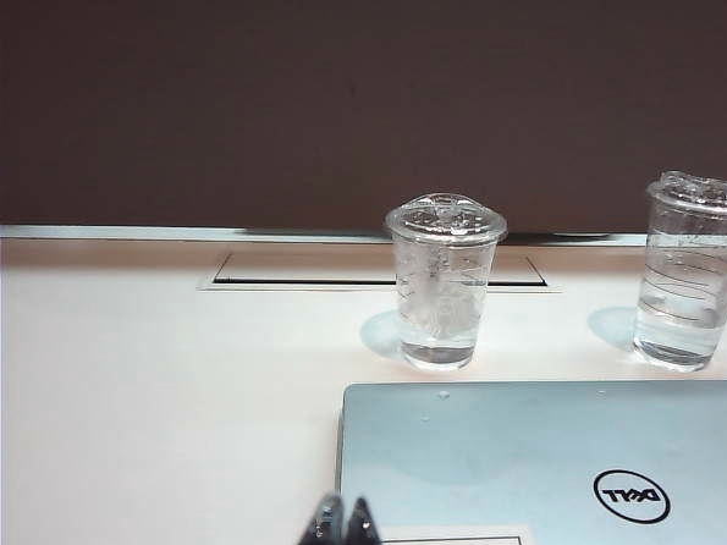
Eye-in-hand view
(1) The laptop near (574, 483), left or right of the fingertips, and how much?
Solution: 4.2 inches right.
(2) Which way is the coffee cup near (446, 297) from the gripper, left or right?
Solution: Right.
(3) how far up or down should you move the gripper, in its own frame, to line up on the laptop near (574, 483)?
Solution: 6.7 inches down.
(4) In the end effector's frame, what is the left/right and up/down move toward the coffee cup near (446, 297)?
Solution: 1.6 inches right; 5.1 inches down.
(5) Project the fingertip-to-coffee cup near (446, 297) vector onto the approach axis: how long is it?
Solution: 12.1 inches.
